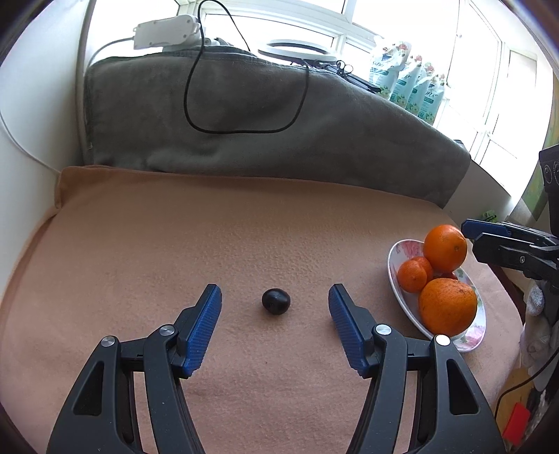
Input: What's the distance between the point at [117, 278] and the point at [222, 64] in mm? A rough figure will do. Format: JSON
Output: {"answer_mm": 271}
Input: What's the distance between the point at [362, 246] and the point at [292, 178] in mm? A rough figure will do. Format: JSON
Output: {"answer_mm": 149}
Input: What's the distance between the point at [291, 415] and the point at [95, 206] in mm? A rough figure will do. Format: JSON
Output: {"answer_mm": 326}
